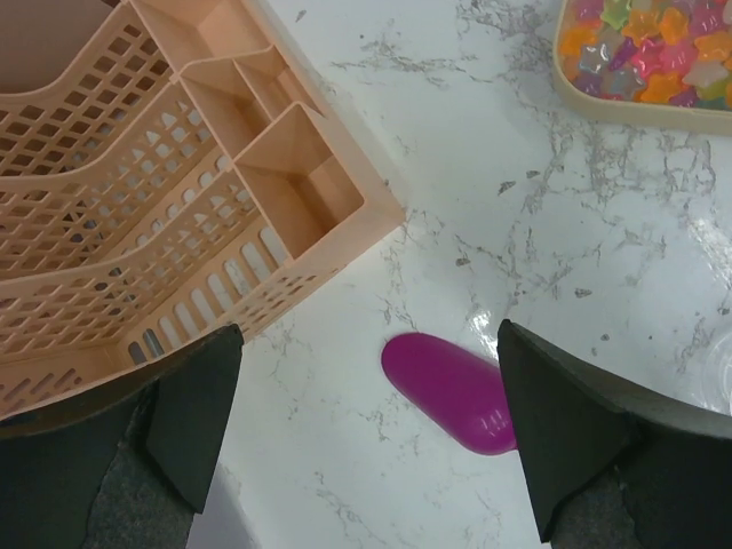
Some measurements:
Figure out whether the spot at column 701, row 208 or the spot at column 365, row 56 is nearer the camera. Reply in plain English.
The spot at column 701, row 208, by the look of it.
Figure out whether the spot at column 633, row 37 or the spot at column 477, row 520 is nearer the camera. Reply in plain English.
The spot at column 633, row 37, by the look of it.
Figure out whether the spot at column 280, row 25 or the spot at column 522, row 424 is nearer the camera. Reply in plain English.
The spot at column 522, row 424, by the look of it.
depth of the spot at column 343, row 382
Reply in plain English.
The spot at column 343, row 382 sits about 373mm away.
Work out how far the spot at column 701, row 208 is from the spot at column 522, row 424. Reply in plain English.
approx 248mm
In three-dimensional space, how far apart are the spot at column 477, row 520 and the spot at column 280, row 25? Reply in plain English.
The distance is about 436mm.
